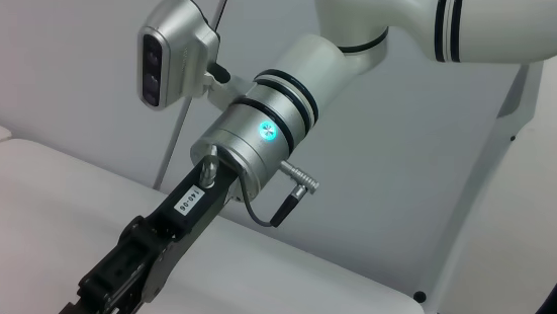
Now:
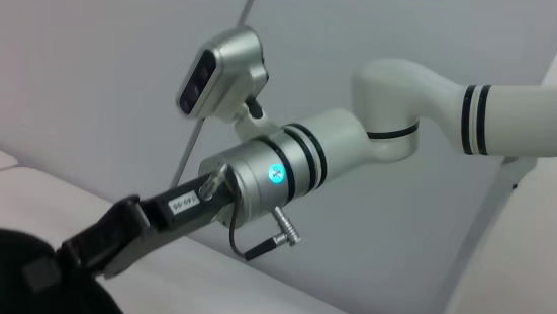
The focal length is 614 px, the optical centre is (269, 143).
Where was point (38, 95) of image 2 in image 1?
[28, 66]
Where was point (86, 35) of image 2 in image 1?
[72, 3]
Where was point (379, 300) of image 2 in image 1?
[380, 256]
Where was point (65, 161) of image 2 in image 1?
[59, 132]
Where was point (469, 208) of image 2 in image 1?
[467, 161]
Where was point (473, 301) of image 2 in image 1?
[474, 252]
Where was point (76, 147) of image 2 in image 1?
[69, 117]
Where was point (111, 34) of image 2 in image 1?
[98, 0]
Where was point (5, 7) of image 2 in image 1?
out of view
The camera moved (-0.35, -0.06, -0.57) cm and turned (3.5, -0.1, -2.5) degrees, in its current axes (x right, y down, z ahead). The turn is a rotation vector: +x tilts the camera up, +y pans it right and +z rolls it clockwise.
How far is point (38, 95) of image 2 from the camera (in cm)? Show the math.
Same point in image 1: (28, 66)
Lens distortion: small
With the camera's turn undone = (28, 66) rotated by (-3.5, 0.1, 2.5) degrees = (33, 94)
Shift in x = 33 - 38 = -5 px, too small to triangulate
Estimated depth: about 81.7 cm
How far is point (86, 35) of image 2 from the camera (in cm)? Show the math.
Same point in image 1: (72, 3)
Lens distortion: small
With the camera's turn undone = (72, 3) rotated by (-3.5, 0.1, 2.5) degrees = (81, 34)
Shift in x = 81 - 86 = -5 px, too small to triangulate
Estimated depth: about 79.9 cm
